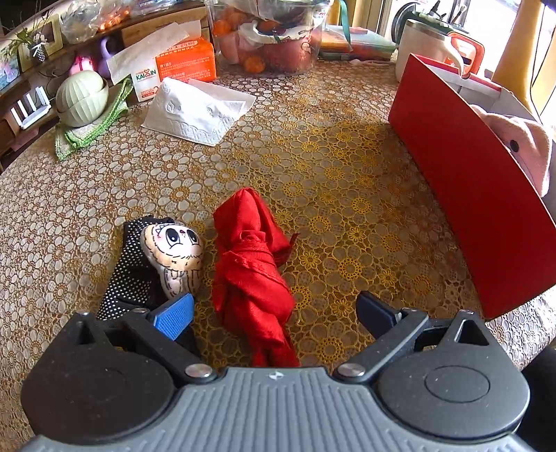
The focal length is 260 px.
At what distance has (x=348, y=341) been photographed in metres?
0.168

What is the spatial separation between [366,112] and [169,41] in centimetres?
30.4

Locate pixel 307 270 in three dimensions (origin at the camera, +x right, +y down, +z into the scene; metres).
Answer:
(0.024, 0.030, 0.197)

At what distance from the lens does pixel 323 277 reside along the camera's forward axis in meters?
0.194

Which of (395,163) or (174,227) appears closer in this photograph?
(174,227)

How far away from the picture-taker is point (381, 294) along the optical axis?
187mm

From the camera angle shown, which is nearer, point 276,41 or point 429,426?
point 429,426

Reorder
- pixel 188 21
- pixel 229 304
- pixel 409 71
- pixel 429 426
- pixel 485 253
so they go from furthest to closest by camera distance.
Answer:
pixel 188 21
pixel 409 71
pixel 485 253
pixel 229 304
pixel 429 426

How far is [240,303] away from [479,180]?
216mm

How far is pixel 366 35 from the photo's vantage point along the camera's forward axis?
17.00 inches

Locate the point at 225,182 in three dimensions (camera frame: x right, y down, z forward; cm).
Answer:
(-4.8, -4.7, 24.3)

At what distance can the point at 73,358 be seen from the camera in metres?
0.051

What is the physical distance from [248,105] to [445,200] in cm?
25.9

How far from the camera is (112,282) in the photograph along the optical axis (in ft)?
0.562

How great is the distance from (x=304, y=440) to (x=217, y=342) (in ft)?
0.462

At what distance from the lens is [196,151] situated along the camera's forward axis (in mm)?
268

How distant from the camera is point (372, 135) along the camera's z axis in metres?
0.294

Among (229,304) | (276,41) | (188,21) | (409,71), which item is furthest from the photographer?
(188,21)

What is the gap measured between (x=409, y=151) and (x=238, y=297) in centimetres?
26.2

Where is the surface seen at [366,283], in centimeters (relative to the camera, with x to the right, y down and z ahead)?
(7.1, 4.0, 19.2)

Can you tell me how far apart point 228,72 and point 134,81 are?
0.160 m

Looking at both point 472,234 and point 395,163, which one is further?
point 395,163

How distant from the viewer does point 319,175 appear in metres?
0.252
